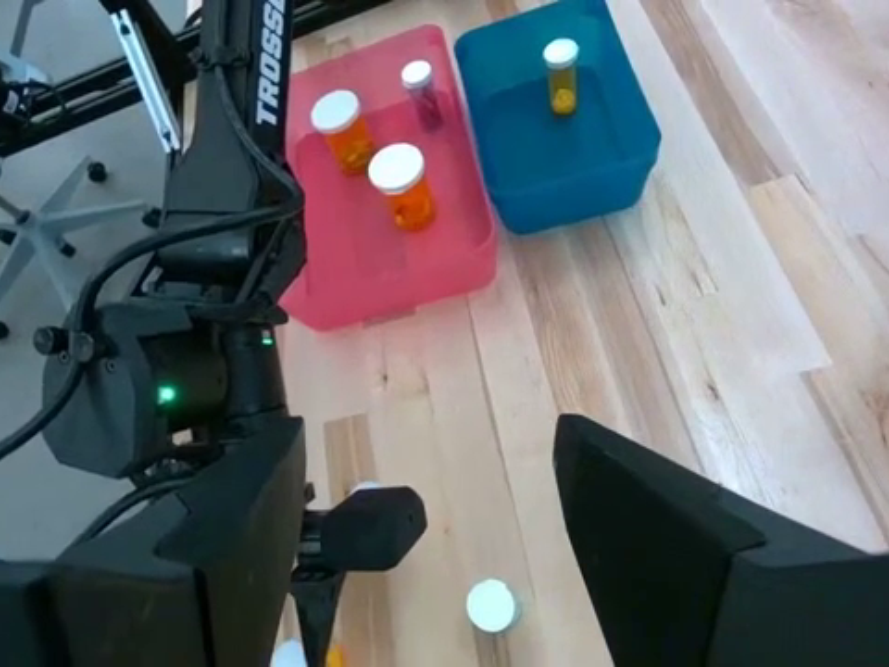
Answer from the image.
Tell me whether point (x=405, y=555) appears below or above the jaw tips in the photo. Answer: Below
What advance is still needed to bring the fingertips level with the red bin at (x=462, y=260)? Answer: Approximately 34.7 cm
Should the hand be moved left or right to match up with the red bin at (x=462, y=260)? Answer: Right
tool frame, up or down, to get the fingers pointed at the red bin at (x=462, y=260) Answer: Down
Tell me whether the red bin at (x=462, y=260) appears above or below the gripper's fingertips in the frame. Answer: Above
